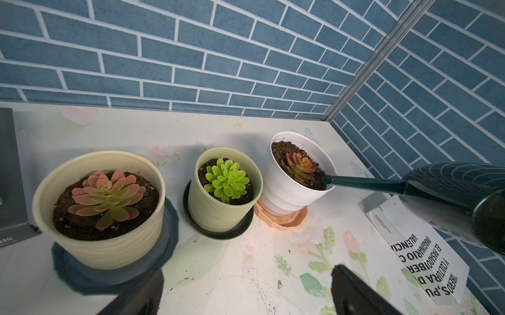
> So is the white pot at <295, 196> left of the fingers, or right of them?
right
> Along the line the hand is pointing, how far ahead of the fingertips does the red succulent at <299, 166> lie, in cm? Leave out the unit.
20.4
> In the left-right direction, how far is the red succulent at <299, 166> from the fingers, in cm? Leave out the unit. Positive means right.
+8.8
